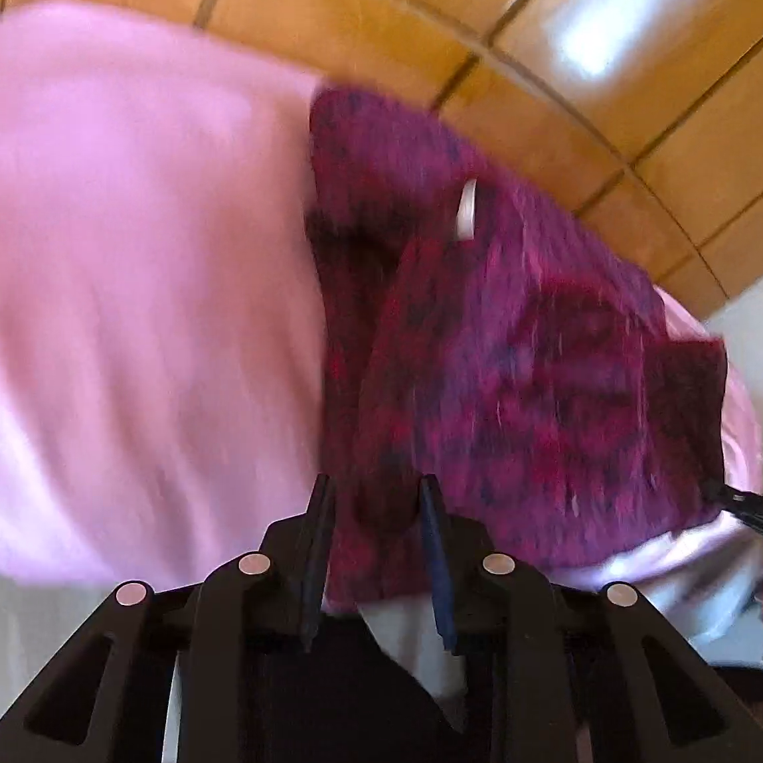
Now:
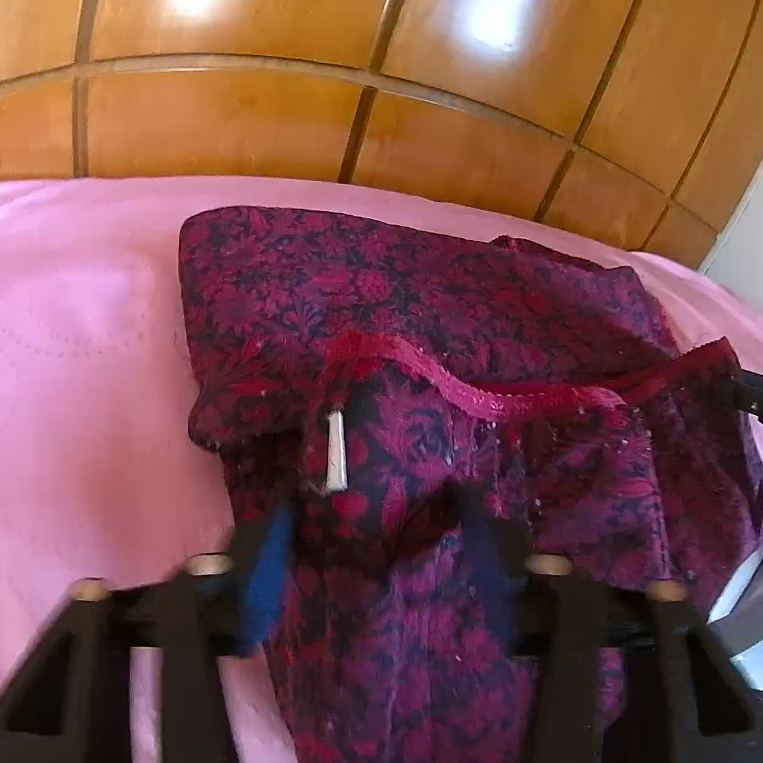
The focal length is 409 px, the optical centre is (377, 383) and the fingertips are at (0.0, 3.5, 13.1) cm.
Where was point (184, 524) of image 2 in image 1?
[276, 280]
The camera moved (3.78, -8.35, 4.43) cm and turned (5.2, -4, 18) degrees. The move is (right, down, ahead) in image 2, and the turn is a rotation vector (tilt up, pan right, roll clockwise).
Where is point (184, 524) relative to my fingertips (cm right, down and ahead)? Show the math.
In image 1: (276, 280)
Lens distortion: too large to triangulate
Depth by eye: about 15.8 cm
Right of the camera: about -8.5 cm
Down from the camera: about 6.2 cm
Offset = (right, down, depth) - fingertips = (-8.5, 6.2, 15.8) - (0.0, 3.5, 13.1) = (-8.5, 2.7, 2.7) cm
If I closed now, would that point be between the fingertips? no
